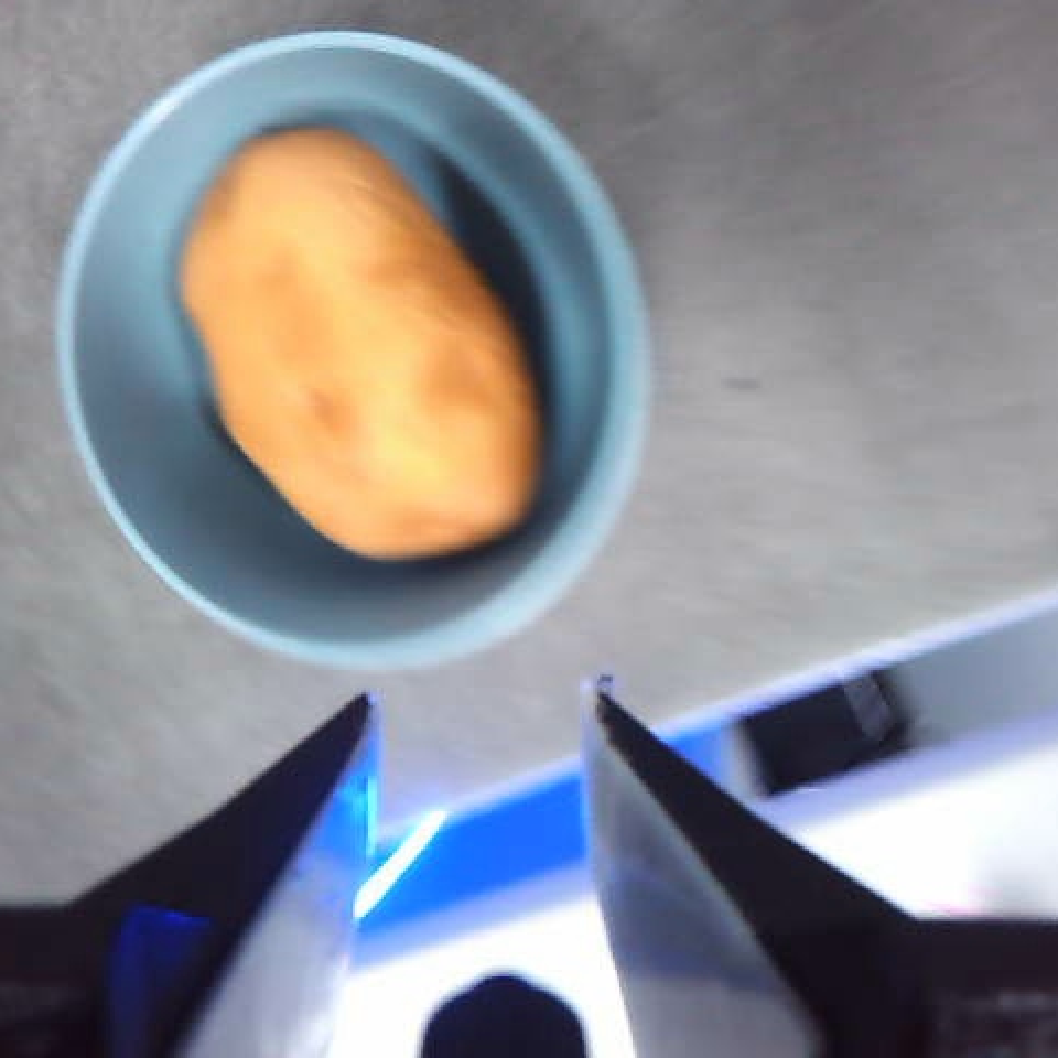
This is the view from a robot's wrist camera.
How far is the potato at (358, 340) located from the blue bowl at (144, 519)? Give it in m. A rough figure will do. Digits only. 0.07
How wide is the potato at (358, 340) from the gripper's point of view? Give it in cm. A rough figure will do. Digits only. 7
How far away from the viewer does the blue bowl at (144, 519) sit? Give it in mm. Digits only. 229
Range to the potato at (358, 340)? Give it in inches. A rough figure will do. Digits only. 8
